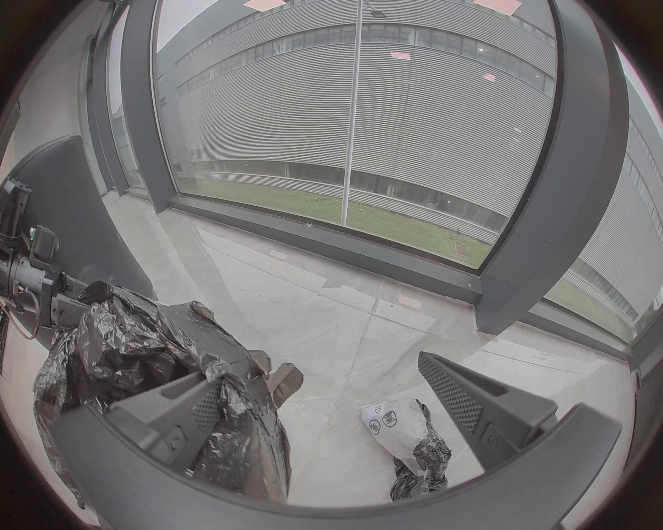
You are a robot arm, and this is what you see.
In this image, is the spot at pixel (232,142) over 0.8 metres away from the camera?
No

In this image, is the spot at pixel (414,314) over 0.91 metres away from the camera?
No

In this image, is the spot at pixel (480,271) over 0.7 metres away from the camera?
No

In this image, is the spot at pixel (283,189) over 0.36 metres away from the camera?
Yes

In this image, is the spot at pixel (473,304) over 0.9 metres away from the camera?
No

